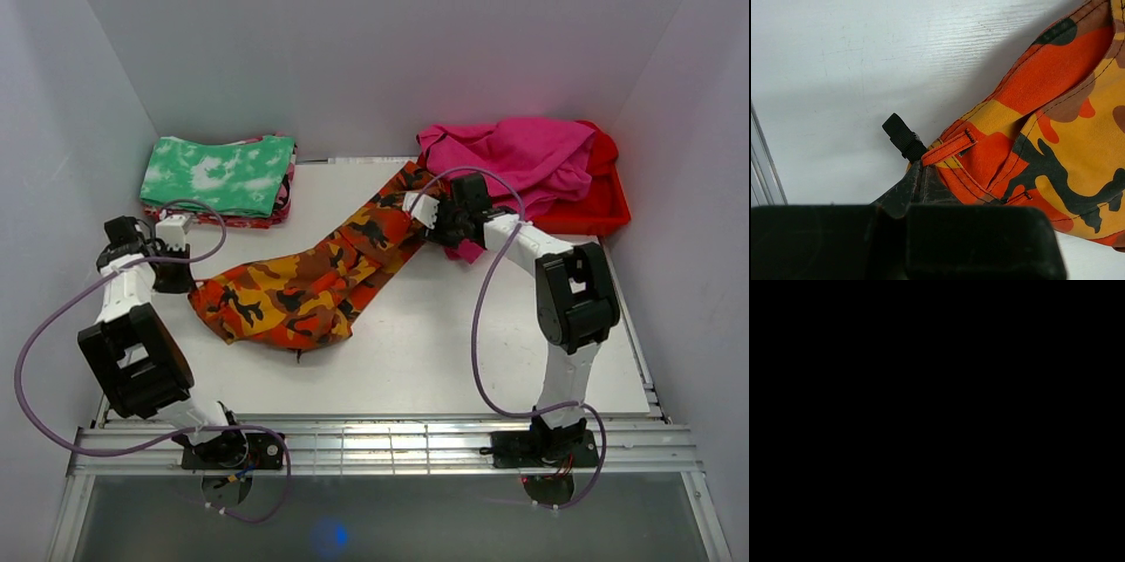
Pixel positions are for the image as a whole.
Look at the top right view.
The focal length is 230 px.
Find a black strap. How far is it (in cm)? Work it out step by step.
Location: (904, 137)
Edge pixels: (895, 145), (911, 132)
Apparent span = sqrt((911 - 895)^2 + (145 - 132)^2) = 21 px
Real span: about 1.4 cm
Distance from the camera = focal length * real span / apparent span = 230 * 1.4 / 21 = 15.3 cm
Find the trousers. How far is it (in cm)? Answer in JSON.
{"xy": [1054, 116], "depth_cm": 18.1}
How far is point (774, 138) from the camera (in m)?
0.215
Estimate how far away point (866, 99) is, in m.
0.212
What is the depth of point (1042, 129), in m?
0.182
